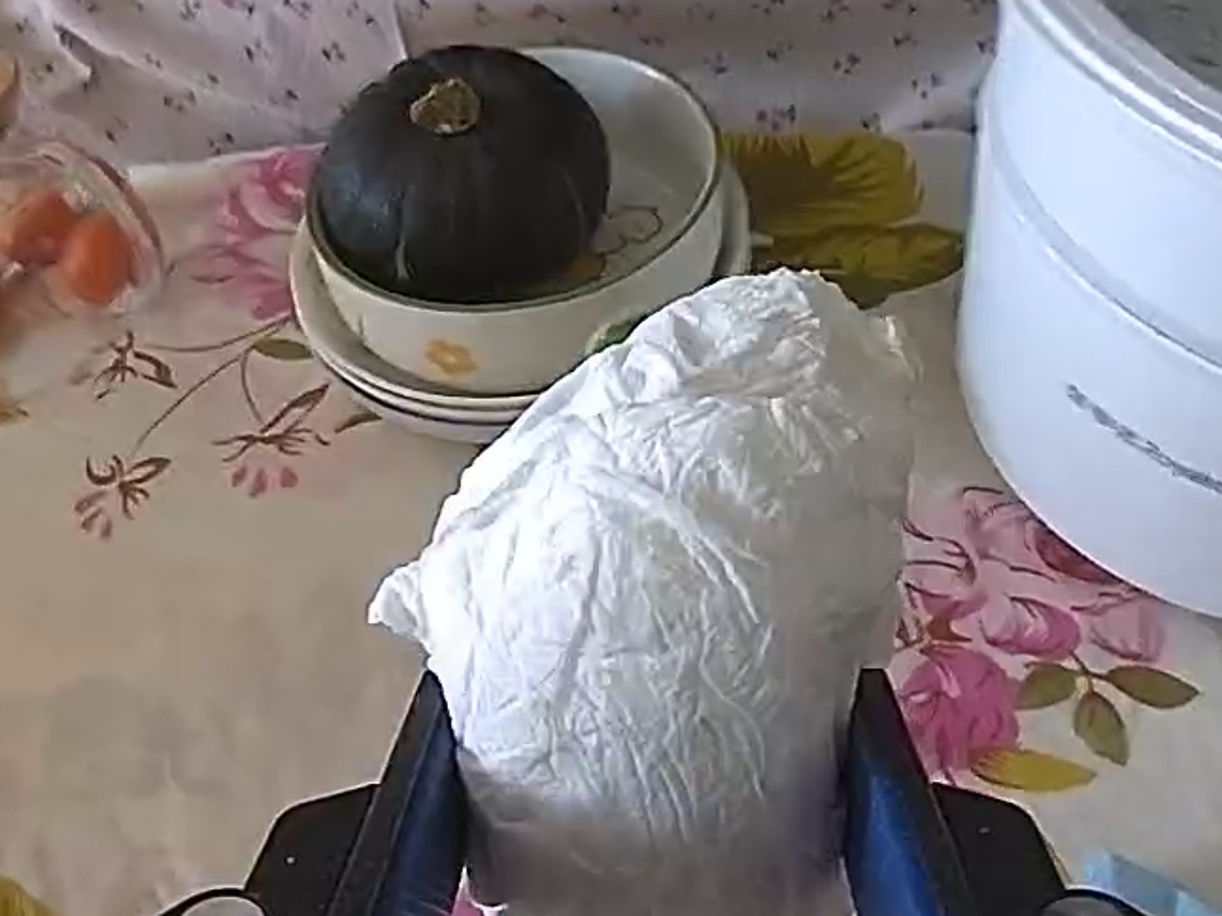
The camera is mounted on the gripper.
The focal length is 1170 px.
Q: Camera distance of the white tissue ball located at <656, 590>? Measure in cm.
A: It's about 10.4 cm away.
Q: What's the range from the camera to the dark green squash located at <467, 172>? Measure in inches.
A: The depth is 14.8 in.
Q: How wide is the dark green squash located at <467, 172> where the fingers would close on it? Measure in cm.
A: Approximately 10.4 cm.
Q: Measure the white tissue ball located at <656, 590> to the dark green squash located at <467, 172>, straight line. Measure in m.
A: Looks like 0.295 m.
